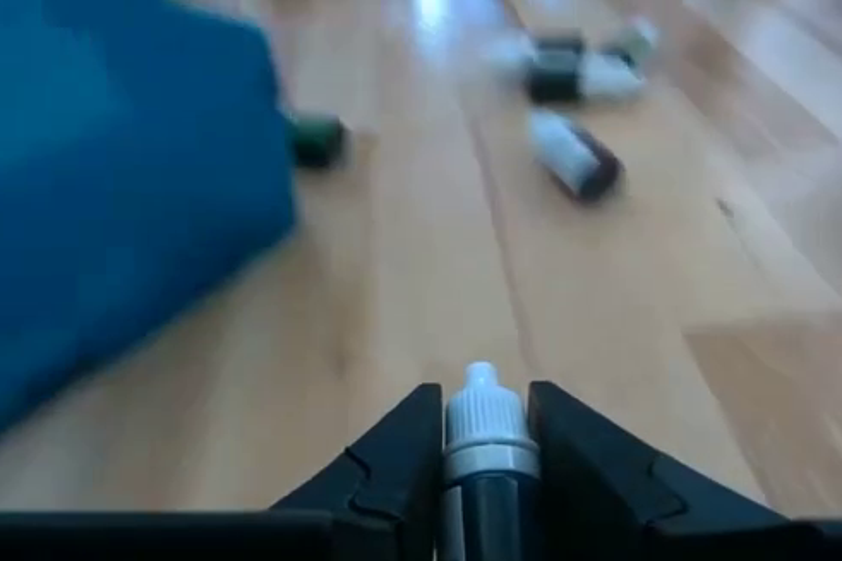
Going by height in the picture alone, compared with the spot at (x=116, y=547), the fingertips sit higher.
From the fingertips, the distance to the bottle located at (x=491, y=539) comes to 34 mm.
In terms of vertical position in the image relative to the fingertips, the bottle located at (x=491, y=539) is further down.
